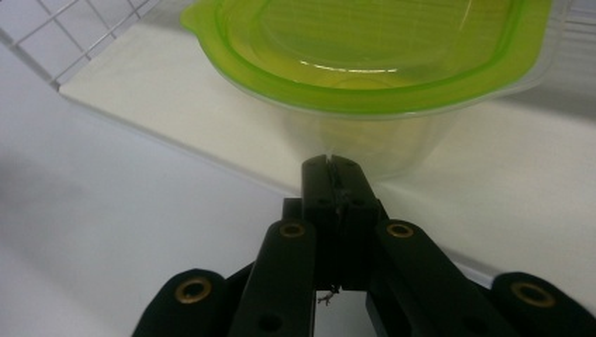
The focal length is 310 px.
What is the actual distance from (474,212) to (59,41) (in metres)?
0.32

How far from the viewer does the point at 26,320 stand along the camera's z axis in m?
0.13

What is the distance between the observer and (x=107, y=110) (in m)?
0.18

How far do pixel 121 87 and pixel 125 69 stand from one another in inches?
0.65

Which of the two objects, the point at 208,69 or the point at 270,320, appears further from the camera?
the point at 208,69

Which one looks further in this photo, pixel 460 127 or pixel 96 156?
pixel 96 156

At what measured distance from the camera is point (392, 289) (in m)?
0.06

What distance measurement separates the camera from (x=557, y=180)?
0.12 metres

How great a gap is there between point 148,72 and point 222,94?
58 millimetres

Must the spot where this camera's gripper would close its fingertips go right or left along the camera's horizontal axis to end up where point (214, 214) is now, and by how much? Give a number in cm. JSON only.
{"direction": "left", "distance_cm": 4.9}

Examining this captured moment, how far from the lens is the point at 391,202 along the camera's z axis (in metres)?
0.12

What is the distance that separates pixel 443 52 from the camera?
0.505 ft

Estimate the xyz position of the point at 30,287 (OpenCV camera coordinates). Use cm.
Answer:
(-12.3, 5.5, 14.0)

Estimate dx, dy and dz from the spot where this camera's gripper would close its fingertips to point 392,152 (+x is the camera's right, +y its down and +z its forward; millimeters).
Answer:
(29, -15, 8)

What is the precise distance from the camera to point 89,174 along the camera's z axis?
171 mm

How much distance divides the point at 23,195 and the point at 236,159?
0.422 ft

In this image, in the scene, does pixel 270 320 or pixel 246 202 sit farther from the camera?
pixel 246 202

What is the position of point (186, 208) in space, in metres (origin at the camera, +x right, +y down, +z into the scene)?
(-0.055, 0.019, 0.151)

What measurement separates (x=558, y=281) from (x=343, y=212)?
0.08m

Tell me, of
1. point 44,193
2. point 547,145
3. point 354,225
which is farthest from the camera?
point 44,193

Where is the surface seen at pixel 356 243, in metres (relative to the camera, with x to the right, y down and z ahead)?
(0.015, 0.019, 0.079)

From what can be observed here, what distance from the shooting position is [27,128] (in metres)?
0.20

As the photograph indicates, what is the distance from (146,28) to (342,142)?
17.7 cm

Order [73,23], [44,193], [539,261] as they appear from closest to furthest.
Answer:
[539,261] → [44,193] → [73,23]

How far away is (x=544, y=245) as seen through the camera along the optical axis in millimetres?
106

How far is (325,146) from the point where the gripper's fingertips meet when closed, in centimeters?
2.4

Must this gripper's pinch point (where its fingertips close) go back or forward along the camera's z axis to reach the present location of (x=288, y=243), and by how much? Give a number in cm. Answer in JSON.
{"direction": "back", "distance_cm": 4.4}
